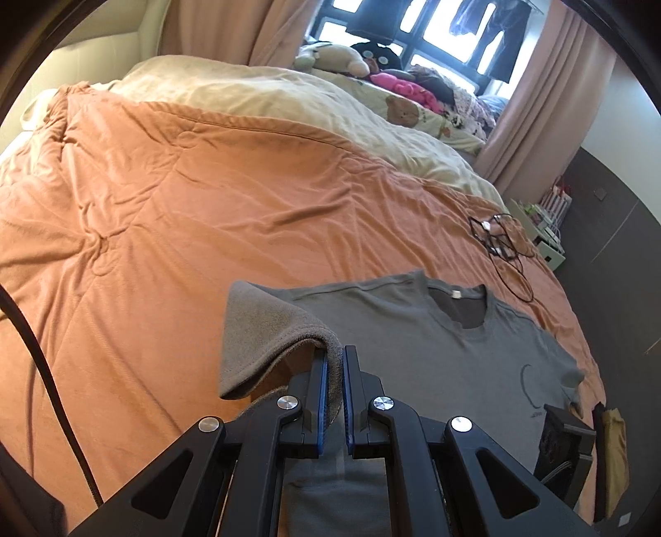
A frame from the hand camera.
In this picture, how far from the camera is pixel <409, 114>? I need it in millimeters. Reply in plain English. Maybe 1057 millimetres.
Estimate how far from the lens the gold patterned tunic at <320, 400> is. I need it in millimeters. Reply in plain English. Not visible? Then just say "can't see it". can't see it
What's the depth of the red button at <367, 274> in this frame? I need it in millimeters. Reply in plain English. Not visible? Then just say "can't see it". can't see it
Can the camera see the grey T-shirt right now? Yes or no? yes
How far apart, point to point, are pixel <350, 436> and the orange bedcover at <186, 215>? I need it in millimeters. Reply in plain English. Not visible? Then just say "can't see it". About 389 millimetres.
How far into the scene is pixel <312, 432>, counting from the camera? I need it in millimeters. Reply in plain English. Approximately 65 millimetres.
Point to a cream blanket. Not visible? Then just say "can't see it". <268, 95>
